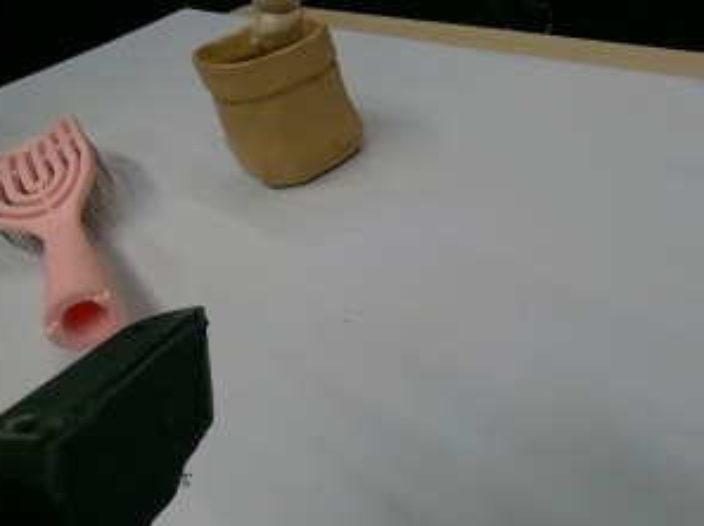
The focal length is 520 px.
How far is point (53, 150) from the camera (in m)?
0.317
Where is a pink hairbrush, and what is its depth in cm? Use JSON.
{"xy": [39, 188], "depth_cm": 29.7}
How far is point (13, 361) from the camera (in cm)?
24.4
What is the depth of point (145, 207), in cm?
32.4
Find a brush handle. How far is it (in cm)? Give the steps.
Location: (84, 304)
Endpoints: (45, 300), (105, 270)
Apparent size = √((105 − 45)² + (300 − 270)²) = 67 px
True size ≈ 2.8 cm
Depth = focal length × true size / apparent size = 520 × 2.8 / 67 = 21.7 cm
